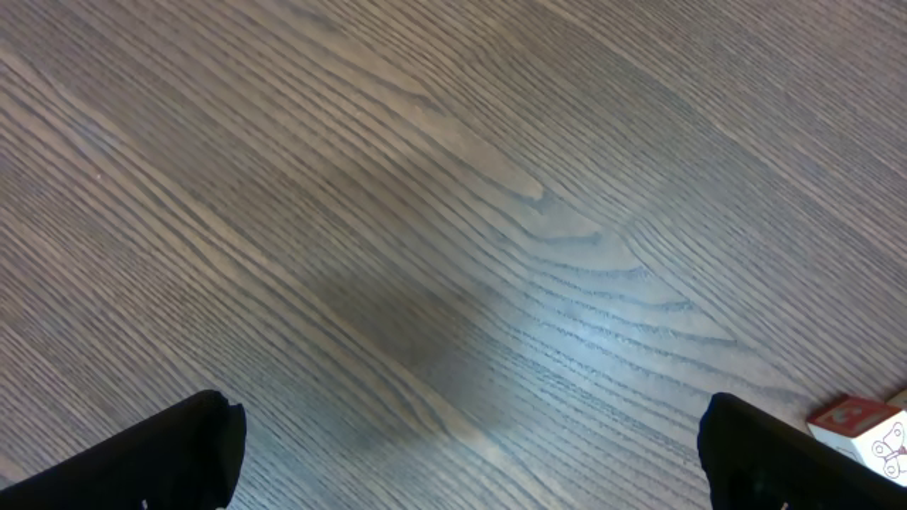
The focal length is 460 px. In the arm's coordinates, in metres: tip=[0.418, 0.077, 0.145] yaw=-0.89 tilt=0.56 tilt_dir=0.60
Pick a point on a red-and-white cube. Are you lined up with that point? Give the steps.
Red-and-white cube: at (858, 425)
Spot straight below the gripper: (439, 347)
Error right in the picture ≈ 0.205 m
Error up in the picture ≈ -0.035 m
Picture right, in the arm's axes = (cos(yaw), sin(yaw)) = (cos(-0.89), sin(-0.89)) = (0.629, -0.777)
Picture up, in the arm's axes = (-sin(yaw), cos(yaw)) = (0.777, 0.629)
Move = error right × picture right + error up × picture up = 0.205 × (0.629, -0.777) + (-0.035) × (0.777, 0.629) = (0.102, -0.181) m
Goal = tip + move = (0.418, 0.077) + (0.102, -0.181) = (0.520, -0.104) m
Length of the move = √(0.102² + (-0.181)²) = 0.208 m
Lined up (within 0.02 m)? 0.208 ≥ 0.02, so no
